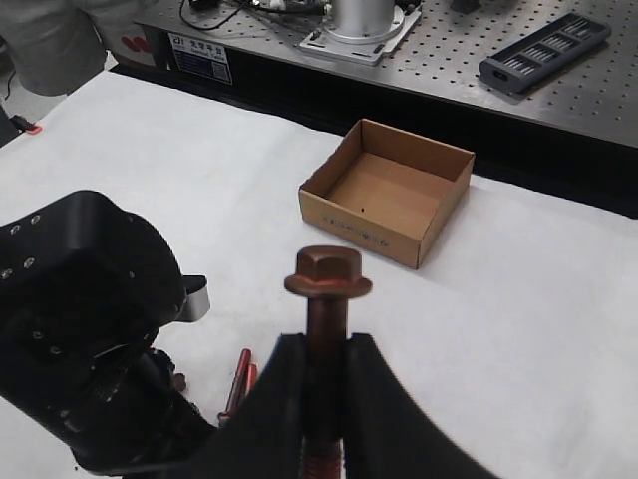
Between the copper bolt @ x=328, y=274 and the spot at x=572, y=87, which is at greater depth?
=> The spot at x=572, y=87.
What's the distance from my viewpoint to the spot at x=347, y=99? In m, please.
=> 0.705 metres.
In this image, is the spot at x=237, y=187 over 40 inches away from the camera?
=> Nope.
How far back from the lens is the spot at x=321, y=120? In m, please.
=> 0.716 metres.
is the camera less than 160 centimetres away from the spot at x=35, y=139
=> Yep.
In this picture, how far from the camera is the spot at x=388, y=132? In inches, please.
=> 23.8 inches.
